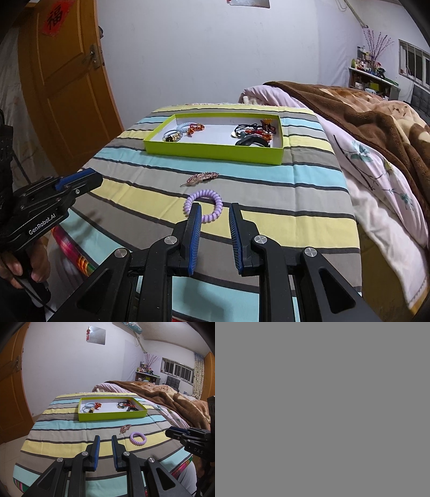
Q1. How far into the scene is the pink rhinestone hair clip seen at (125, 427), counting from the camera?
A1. I'd estimate 27 cm.

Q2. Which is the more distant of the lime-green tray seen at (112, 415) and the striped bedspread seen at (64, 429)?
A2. The lime-green tray is further away.

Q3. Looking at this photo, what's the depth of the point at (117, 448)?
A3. About 9 cm from the camera.

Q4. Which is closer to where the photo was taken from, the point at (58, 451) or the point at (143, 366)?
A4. Pretty sure it's the point at (58, 451).

